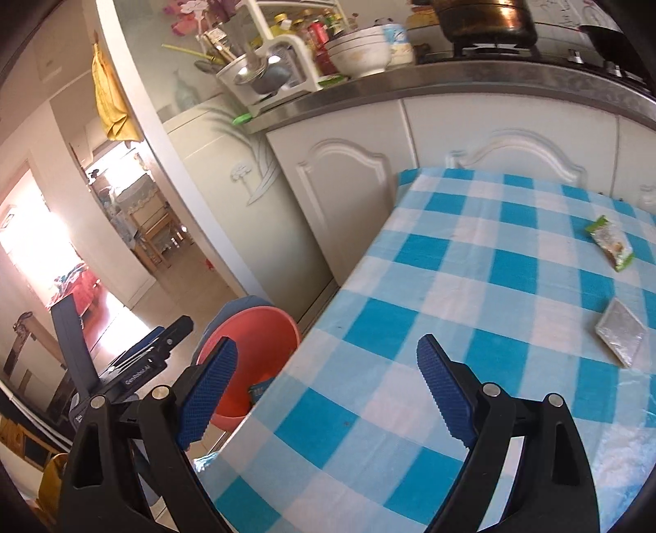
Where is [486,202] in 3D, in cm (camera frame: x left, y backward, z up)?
(-23.0, -30.8, 10.2)

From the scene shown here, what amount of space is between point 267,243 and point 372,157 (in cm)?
46.4

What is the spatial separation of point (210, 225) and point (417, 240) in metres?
0.540

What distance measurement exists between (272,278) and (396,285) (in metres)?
0.661

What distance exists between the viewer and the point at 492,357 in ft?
0.559

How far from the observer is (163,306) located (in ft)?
5.600

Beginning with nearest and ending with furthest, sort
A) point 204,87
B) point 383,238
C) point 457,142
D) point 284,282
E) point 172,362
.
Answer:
point 383,238 → point 457,142 → point 204,87 → point 284,282 → point 172,362

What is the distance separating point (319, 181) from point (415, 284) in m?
0.482

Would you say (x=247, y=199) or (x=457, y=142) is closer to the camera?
(x=457, y=142)

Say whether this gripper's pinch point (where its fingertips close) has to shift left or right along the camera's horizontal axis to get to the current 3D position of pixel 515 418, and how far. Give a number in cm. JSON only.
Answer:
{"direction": "right", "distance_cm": 5.6}

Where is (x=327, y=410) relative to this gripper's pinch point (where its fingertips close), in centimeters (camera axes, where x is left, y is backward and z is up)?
(0.3, -6.2, -8.1)

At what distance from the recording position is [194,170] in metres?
0.577

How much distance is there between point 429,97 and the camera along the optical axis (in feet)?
1.103

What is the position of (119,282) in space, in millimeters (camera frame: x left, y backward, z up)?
(2061, -1839, -102)

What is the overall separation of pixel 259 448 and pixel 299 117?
24.79 inches

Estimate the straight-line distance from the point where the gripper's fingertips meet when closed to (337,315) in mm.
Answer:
134

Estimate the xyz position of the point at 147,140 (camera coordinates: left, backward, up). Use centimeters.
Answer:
(43.6, -42.6, 31.6)

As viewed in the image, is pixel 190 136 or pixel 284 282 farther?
pixel 284 282

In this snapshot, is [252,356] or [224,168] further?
[224,168]

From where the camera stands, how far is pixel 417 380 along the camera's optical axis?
0.604 ft

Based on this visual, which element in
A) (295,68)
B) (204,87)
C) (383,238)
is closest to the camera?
(383,238)

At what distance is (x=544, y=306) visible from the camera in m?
0.176

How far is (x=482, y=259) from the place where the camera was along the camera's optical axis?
0.804 ft

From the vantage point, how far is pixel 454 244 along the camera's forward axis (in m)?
0.275

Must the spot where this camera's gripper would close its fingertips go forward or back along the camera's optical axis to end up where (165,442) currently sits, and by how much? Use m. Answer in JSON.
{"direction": "back", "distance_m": 0.084}

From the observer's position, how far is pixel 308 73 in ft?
1.339

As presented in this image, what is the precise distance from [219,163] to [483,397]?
0.761 m
